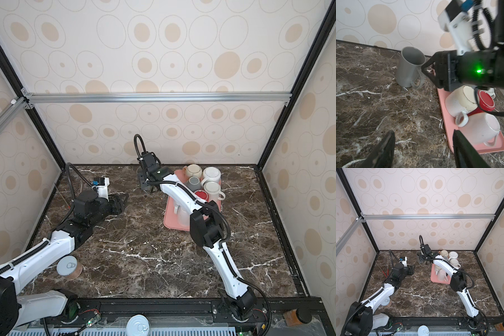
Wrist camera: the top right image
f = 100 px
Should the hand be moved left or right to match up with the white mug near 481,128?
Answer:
Hmm, right.
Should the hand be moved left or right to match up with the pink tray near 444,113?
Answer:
Hmm, right.
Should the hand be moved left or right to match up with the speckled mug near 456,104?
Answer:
Hmm, right.
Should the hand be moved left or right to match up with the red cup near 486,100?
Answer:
Hmm, right.
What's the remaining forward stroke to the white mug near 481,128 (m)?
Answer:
The white mug near 481,128 is 0.13m ahead.
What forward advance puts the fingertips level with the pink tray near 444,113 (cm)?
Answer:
21cm ahead.
